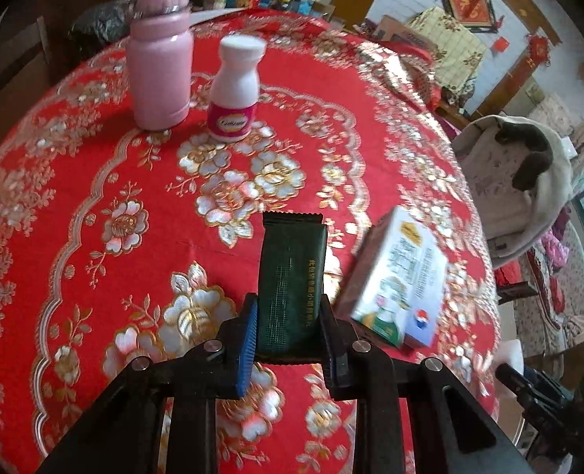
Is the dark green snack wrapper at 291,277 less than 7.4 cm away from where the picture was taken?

no

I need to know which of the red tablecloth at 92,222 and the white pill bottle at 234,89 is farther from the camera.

the white pill bottle

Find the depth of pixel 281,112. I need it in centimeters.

29 cm

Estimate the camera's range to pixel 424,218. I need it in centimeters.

28 cm

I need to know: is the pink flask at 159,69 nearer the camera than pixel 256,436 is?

no

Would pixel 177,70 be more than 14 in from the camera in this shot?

no

